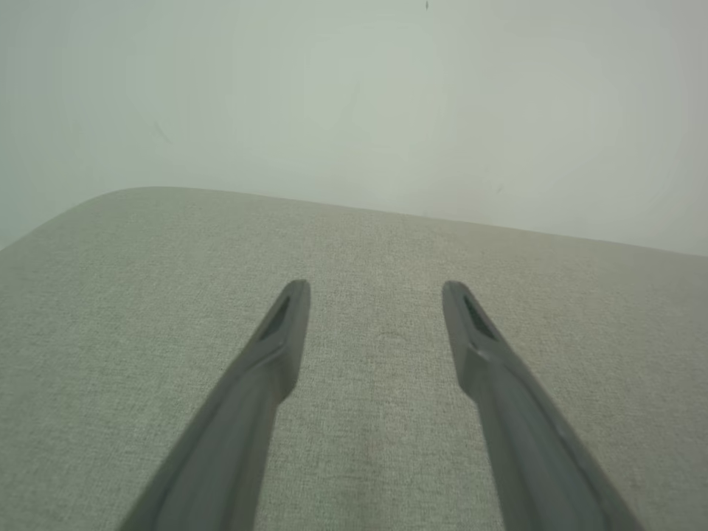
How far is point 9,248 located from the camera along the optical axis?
0.328 metres

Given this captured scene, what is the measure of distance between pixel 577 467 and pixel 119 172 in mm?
759

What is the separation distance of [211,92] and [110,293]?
16.44 inches

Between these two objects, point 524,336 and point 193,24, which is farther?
point 193,24

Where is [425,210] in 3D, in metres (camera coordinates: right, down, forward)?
(0.130, -0.100, 0.653)

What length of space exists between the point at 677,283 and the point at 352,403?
15.32 inches

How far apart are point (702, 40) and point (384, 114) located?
48.4 cm

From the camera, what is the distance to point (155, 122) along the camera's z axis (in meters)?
0.591

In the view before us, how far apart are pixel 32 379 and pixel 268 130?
19.13 inches

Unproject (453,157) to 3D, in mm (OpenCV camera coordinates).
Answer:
(168, -182, 606)

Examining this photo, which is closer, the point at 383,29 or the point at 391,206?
the point at 383,29

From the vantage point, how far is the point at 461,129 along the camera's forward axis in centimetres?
58.3

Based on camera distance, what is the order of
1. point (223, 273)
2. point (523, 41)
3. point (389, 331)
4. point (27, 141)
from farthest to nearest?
1. point (27, 141)
2. point (523, 41)
3. point (223, 273)
4. point (389, 331)

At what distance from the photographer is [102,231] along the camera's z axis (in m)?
0.353

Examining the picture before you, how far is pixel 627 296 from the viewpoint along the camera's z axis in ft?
1.080

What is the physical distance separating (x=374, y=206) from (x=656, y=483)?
1.779ft

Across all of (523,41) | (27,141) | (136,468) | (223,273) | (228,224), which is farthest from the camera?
(27,141)

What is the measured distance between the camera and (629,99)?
1.792ft

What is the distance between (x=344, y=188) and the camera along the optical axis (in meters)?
0.638

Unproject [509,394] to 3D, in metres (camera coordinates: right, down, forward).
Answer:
(0.032, 0.027, 0.072)

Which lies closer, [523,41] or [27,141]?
[523,41]

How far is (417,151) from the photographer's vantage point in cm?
60.3

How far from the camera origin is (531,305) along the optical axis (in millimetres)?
300
